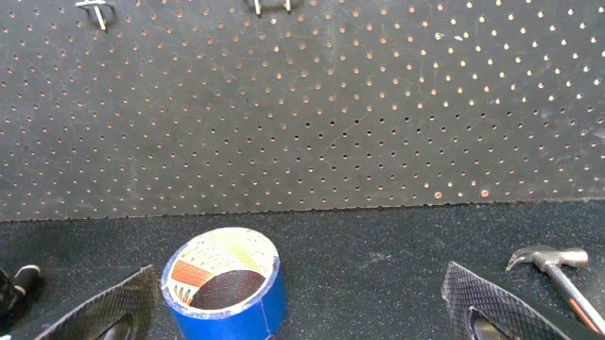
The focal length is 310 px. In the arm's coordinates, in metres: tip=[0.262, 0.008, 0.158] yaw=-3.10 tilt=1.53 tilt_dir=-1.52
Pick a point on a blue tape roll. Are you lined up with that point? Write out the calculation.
Blue tape roll: at (247, 321)
Going straight down, the gripper lands: below the image
Gap right in the image ≈ -0.050 m
Gap up in the image ≈ 0.067 m
Image right, in the arm's axes = (cos(yaw), sin(yaw)) = (cos(-3.10), sin(-3.10)) = (-0.999, -0.042)
Image up, in the arm's axes = (-sin(yaw), cos(yaw)) = (0.042, -0.999)
Move = gap right · image right + gap up · image up = -0.050 · (-0.999, -0.042) + 0.067 · (0.042, -0.999) = (0.053, -0.065) m
Goal = tip + move = (0.262, 0.008) + (0.053, -0.065) = (0.315, -0.057) m
Length of the move = √(0.053² + (-0.065)²) = 0.084 m
Lined up (within 0.02 m)? 0.084 ≥ 0.02, so no
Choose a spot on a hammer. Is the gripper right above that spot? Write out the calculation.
Hammer: at (541, 255)
Going straight down, the gripper lands: below the image
Gap right in the image ≈ 0.199 m
Gap up in the image ≈ 0.133 m
Image right, in the arm's axes = (cos(yaw), sin(yaw)) = (cos(-3.10), sin(-3.10)) = (-0.999, -0.042)
Image up, in the arm's axes = (-sin(yaw), cos(yaw)) = (0.042, -0.999)
Move = gap right · image right + gap up · image up = 0.199 · (-0.999, -0.042) + 0.133 · (0.042, -0.999) = (-0.193, -0.141) m
Goal = tip + move = (0.262, 0.008) + (-0.193, -0.141) = (0.069, -0.133) m
Length of the move = √((-0.193)² + (-0.141)²) = 0.239 m
Lined up (within 0.02 m)? 0.239 ≥ 0.02, so no
